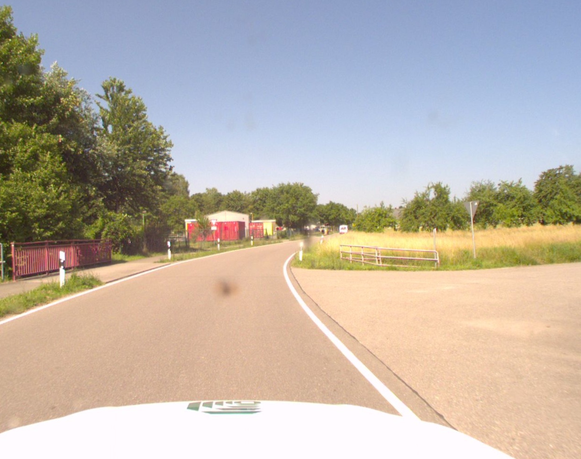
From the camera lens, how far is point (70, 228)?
1851cm

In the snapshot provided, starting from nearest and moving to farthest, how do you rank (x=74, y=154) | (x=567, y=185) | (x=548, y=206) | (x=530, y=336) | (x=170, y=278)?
(x=530, y=336)
(x=170, y=278)
(x=74, y=154)
(x=567, y=185)
(x=548, y=206)

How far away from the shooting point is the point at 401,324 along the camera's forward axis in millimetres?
7809

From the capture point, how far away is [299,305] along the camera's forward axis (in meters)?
9.46

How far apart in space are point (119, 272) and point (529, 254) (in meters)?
25.9

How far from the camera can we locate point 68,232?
1805 centimetres

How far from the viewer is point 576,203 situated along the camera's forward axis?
64.8 meters

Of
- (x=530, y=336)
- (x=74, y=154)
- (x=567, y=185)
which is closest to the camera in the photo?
(x=530, y=336)

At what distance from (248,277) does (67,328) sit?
8584 mm

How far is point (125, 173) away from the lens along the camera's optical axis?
3029 cm

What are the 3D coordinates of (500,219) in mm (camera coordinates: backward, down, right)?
(-67818, -1289, 27753)

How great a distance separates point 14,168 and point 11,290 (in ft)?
28.2

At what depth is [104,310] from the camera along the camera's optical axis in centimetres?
849

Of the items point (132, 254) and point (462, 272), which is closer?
point (462, 272)

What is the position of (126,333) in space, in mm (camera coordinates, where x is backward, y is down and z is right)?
(-6523, 1552, -2513)

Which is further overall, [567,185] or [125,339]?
[567,185]

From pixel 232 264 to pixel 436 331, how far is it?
1524cm

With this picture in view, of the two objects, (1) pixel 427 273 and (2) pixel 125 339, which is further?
(1) pixel 427 273

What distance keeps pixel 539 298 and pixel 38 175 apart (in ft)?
56.7

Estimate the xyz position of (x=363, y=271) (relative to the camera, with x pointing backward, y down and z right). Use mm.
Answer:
(-18332, 1621, 2624)

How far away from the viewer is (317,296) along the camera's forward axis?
11260mm

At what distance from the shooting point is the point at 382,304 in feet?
32.6

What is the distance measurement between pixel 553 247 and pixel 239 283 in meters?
26.8
